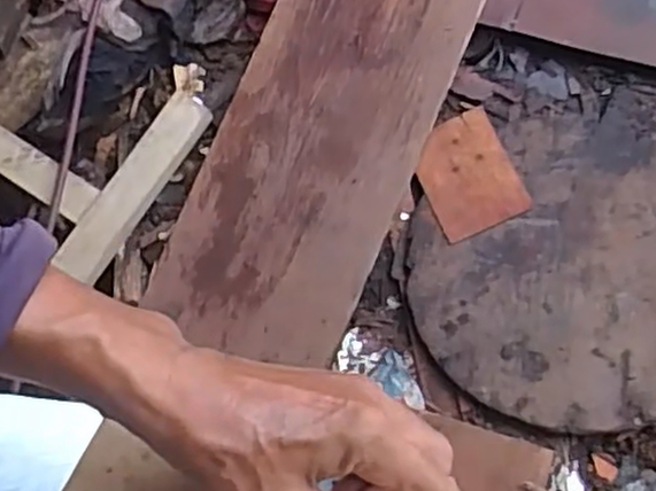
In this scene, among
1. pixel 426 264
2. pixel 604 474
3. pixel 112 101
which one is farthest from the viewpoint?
pixel 112 101

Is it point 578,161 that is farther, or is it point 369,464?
point 578,161

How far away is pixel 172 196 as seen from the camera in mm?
1264

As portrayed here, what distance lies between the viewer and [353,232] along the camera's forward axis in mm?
1182

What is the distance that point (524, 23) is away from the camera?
4.035ft

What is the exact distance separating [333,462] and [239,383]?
53 millimetres

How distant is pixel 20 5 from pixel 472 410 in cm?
99.0

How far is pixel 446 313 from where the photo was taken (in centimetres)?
113.5

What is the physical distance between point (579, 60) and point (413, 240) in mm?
391

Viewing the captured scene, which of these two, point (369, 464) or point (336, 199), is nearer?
point (369, 464)

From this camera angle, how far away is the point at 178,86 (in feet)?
4.225

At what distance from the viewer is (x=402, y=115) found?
47.60 inches

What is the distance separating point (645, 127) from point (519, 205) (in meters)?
0.224

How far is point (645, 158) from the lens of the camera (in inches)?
45.14

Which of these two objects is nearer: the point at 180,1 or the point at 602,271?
the point at 602,271

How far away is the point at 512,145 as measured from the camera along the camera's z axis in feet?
3.899

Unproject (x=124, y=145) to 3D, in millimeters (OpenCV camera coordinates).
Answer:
(-334, -165, 1295)

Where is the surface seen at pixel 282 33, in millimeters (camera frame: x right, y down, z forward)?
(-72, -334, 1237)

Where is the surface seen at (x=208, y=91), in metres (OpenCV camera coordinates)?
(-0.195, -0.252, 1.285)

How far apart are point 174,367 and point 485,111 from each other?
964 millimetres

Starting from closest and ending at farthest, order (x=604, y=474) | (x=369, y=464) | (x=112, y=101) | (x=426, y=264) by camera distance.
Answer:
(x=369, y=464), (x=604, y=474), (x=426, y=264), (x=112, y=101)

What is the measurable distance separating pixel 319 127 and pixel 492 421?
507 millimetres

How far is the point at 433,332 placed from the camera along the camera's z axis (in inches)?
44.57
